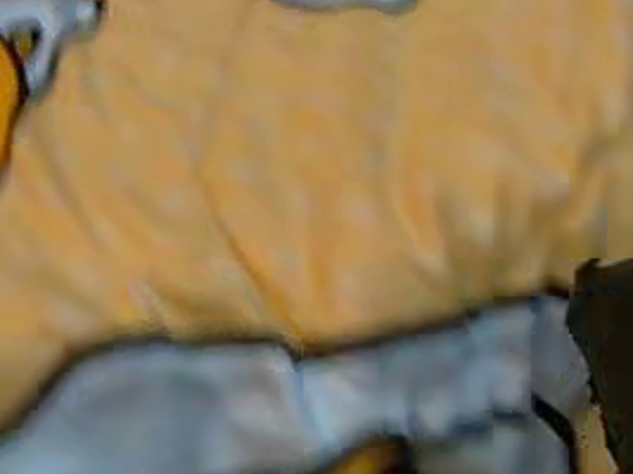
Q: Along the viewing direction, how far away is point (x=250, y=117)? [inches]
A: 14.2
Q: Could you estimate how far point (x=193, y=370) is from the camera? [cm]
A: 29.1
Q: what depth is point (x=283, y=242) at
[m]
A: 0.316
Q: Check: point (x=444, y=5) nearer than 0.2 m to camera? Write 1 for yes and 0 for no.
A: 0
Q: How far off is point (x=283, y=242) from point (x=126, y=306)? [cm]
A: 5.6
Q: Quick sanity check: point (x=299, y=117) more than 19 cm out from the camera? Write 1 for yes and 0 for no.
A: 1
